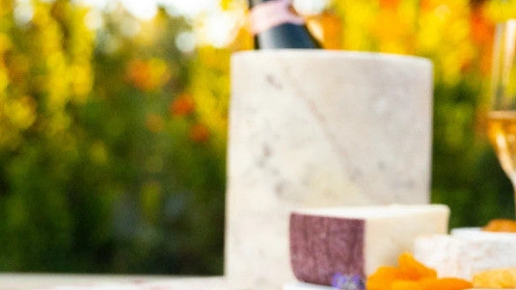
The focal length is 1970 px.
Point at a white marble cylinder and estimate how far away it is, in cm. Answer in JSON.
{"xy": [318, 146], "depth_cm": 142.6}
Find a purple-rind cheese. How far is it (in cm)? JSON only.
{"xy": [357, 239], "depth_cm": 127.8}
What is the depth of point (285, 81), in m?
1.418
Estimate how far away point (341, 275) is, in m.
1.280
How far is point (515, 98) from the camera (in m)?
1.486
